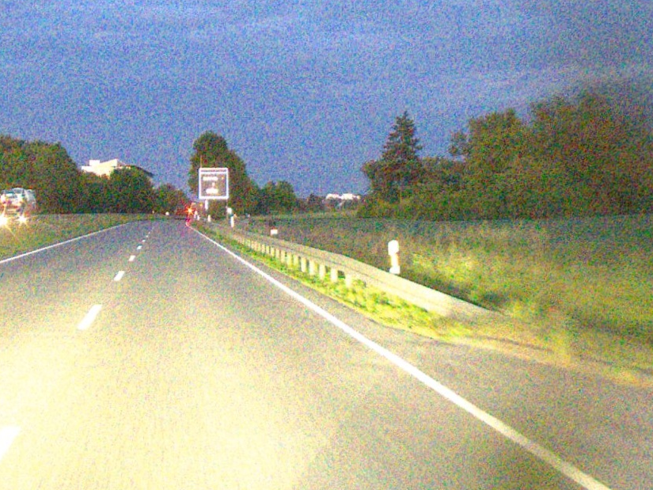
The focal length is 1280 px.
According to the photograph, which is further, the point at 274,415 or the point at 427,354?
the point at 427,354

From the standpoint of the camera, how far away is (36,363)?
1233 centimetres

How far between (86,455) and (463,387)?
4.52 meters

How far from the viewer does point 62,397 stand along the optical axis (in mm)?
10214

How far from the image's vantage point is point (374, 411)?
9.98 meters

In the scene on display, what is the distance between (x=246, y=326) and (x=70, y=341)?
3.07 m

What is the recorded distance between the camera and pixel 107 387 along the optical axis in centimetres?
1090

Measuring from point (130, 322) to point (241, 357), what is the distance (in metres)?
4.24

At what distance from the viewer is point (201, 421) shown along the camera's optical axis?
9360mm

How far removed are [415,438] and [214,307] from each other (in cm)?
1171

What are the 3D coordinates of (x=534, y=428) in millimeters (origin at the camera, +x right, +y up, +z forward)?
(1480, -1252, 9388)

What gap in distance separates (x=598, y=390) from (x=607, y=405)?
2.65 ft

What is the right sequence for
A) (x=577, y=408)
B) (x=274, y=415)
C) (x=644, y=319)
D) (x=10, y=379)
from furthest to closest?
(x=644, y=319) → (x=10, y=379) → (x=577, y=408) → (x=274, y=415)

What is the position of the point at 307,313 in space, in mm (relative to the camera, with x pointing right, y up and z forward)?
(-298, -986, 19617)

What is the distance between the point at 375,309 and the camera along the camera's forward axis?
20492 millimetres

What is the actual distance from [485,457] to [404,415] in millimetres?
1600

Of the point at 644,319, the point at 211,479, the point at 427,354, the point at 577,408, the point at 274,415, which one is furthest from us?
the point at 644,319

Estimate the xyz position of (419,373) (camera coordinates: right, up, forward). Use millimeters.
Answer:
(880, -1167, 12451)

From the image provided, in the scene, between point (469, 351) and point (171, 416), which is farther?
point (469, 351)

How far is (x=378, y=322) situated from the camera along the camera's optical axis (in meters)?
18.1

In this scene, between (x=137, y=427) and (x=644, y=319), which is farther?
(x=644, y=319)

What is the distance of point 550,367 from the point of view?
42.4 feet

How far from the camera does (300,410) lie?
9.95 m
